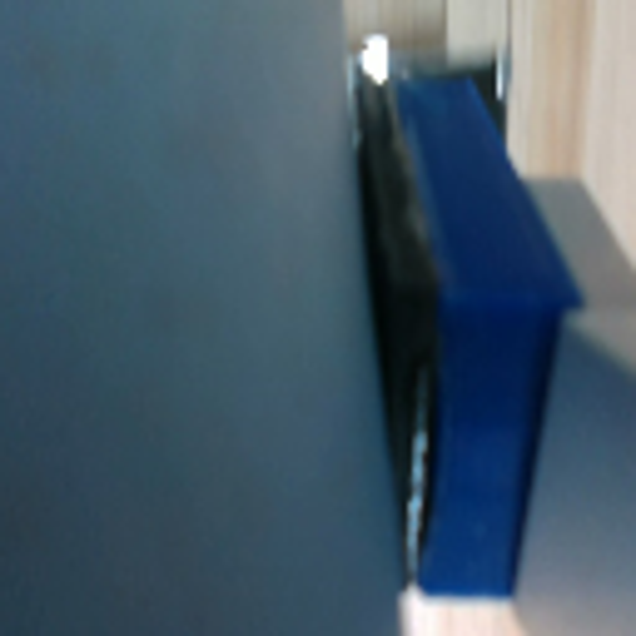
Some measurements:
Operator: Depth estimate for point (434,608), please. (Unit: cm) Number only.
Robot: 36.9
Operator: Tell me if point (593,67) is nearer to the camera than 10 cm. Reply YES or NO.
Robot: NO
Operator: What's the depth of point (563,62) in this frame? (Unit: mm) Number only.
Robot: 287
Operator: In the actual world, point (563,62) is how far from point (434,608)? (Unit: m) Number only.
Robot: 0.238
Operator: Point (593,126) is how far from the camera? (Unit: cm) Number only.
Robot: 30.0
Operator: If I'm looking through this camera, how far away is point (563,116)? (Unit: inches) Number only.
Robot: 11.6
